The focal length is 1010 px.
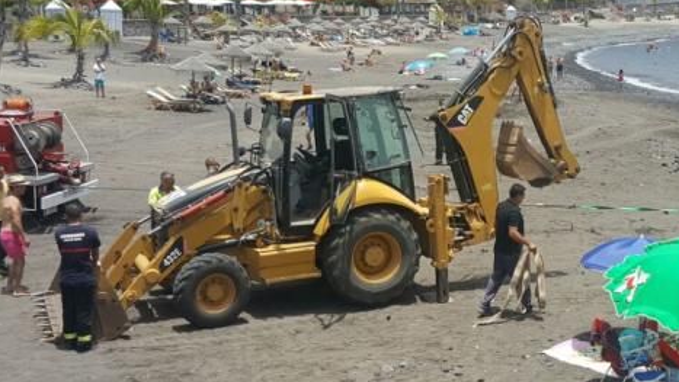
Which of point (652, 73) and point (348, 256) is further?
point (652, 73)

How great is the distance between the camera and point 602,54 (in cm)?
7679

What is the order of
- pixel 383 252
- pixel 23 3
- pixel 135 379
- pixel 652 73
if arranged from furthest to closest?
pixel 652 73 > pixel 23 3 > pixel 383 252 > pixel 135 379

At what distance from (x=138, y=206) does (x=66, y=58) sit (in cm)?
2860

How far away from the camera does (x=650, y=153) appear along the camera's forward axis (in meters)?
25.2

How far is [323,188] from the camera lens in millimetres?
11268

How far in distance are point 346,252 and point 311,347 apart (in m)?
1.31

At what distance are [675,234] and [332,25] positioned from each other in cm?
6465

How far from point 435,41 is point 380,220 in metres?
64.7

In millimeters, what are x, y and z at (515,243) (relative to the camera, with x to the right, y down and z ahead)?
(1865, 555, 10553)

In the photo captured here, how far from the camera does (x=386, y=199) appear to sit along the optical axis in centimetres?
1111

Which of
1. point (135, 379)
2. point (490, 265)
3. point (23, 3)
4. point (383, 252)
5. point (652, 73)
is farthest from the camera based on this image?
point (652, 73)

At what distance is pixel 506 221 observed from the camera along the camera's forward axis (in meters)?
10.6

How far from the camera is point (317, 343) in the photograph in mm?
10261

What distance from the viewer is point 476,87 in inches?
469

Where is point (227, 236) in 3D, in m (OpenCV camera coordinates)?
(-1.18, 0.48, 10.98)

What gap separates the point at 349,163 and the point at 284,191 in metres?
0.79

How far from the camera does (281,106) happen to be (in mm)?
10938

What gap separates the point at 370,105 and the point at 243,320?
2731mm

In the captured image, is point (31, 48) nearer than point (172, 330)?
No

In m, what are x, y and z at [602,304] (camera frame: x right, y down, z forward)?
(2.95, 1.27, 11.10)

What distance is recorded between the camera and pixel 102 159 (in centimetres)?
2329

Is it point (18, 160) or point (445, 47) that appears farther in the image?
point (445, 47)
